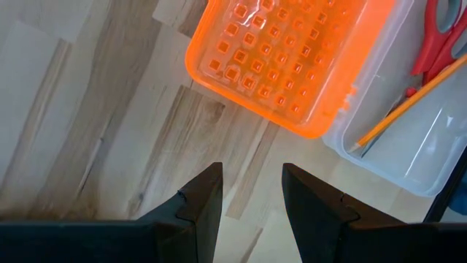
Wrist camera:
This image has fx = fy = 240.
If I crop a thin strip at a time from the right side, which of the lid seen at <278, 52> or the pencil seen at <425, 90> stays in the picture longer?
the lid

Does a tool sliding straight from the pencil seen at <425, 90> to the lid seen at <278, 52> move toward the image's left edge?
yes

